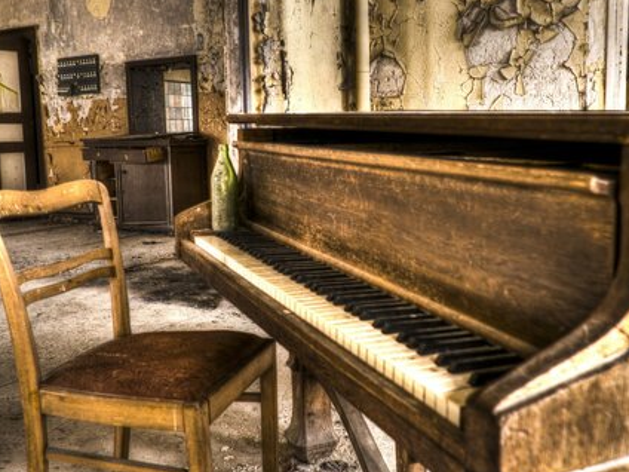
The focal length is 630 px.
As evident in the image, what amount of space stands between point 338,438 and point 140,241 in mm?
4888

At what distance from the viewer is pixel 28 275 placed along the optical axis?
5.83 feet

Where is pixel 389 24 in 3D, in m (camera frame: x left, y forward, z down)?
(-0.68, 5.67, -1.93)

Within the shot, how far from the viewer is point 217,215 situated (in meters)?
2.46

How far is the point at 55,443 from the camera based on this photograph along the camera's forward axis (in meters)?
2.59

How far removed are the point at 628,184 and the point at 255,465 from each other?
6.31ft

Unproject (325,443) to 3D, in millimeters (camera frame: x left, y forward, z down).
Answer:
(-43, 2416, 783)

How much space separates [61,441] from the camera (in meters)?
2.61

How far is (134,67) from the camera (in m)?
7.88

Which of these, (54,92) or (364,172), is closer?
(364,172)

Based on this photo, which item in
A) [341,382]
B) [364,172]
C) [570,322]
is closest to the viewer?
[570,322]

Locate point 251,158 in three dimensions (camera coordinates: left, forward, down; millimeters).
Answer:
(243, 2433, -302)

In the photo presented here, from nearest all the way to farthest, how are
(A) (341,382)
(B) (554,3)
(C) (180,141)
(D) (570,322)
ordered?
(D) (570,322), (A) (341,382), (B) (554,3), (C) (180,141)

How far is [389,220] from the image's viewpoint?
4.95ft

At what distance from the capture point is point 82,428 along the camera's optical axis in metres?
2.72

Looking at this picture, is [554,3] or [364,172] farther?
[554,3]

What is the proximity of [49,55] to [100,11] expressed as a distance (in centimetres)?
114

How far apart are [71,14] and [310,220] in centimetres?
756

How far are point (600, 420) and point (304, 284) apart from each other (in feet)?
2.97

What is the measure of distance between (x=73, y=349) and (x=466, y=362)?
3079 millimetres

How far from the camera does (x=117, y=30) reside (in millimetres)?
7868

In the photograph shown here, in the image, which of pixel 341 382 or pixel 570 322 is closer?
pixel 570 322

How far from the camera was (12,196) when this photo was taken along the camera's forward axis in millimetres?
1760
